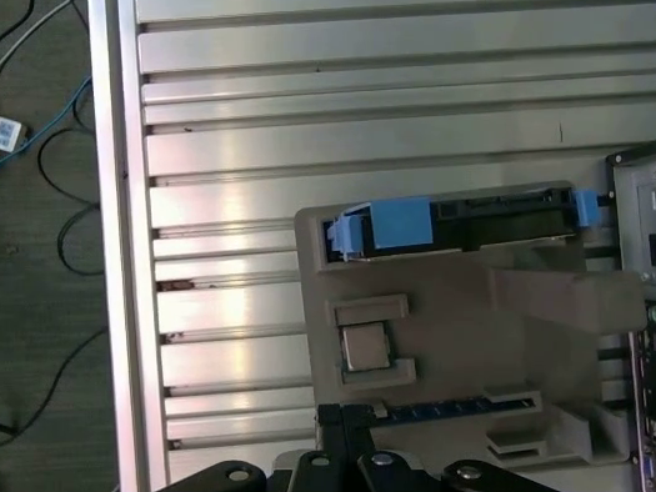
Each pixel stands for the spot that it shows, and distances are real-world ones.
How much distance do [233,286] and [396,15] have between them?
24.8 cm

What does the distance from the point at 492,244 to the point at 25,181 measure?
1267mm

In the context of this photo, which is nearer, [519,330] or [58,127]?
[519,330]

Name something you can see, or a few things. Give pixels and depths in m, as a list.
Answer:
- small chip [366, 347]: 0.362 m

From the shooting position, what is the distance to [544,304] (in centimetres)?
29.8

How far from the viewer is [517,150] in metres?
0.389

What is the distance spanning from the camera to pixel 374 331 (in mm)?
365

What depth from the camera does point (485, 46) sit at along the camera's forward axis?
38.9 centimetres

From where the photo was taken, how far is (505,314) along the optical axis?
0.379 m

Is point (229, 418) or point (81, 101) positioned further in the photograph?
point (81, 101)

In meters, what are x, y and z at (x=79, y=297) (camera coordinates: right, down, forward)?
(-0.605, 0.127, 1.185)

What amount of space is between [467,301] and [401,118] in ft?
0.489

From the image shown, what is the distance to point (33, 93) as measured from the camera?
1.191 metres

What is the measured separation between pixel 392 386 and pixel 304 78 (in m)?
0.244

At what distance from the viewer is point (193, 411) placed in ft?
1.220

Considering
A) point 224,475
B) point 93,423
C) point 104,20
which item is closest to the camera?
point 224,475

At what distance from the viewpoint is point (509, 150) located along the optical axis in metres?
0.389

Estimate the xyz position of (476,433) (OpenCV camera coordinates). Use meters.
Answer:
(0.111, 0.141, 0.376)
